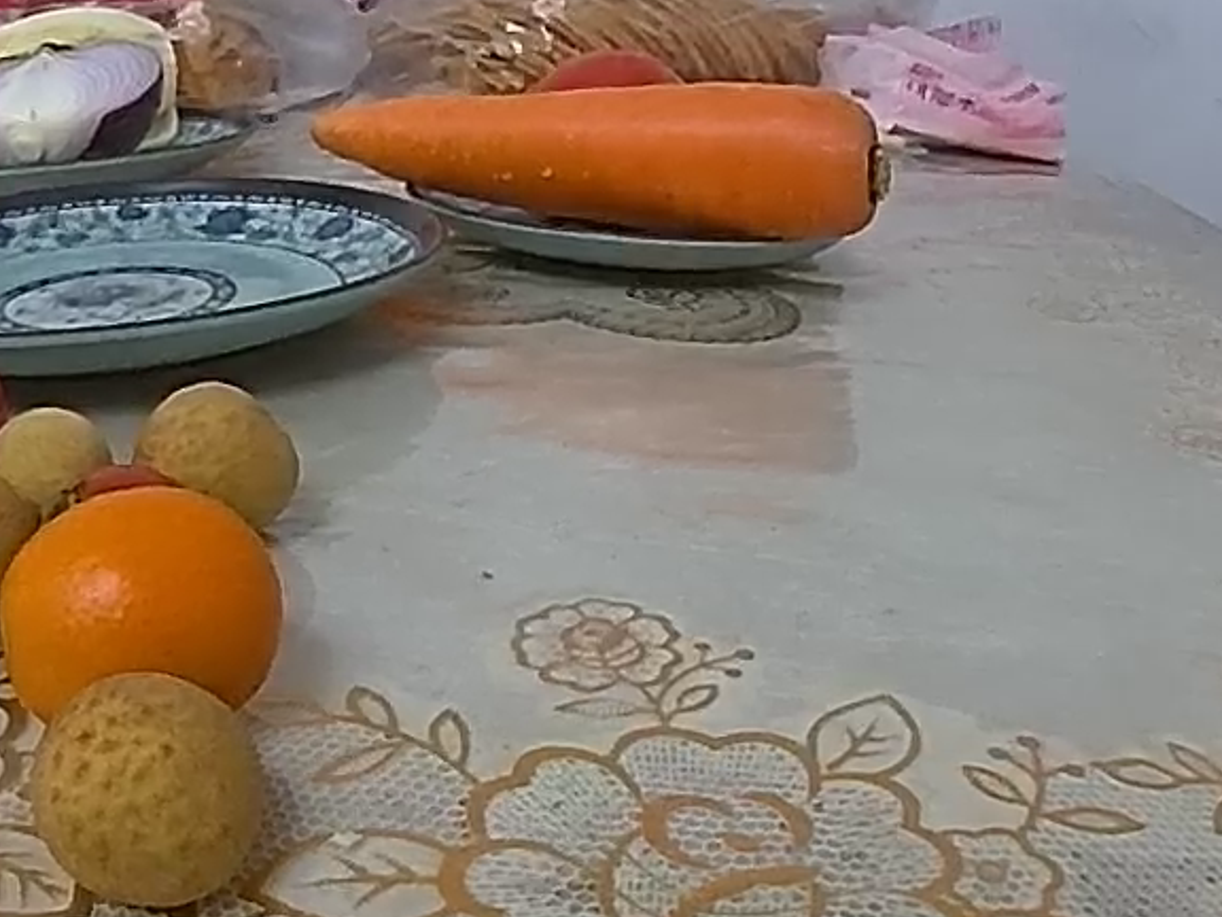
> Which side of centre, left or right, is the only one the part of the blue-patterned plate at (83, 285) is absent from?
right
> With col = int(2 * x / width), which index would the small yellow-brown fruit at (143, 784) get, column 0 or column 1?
column 0
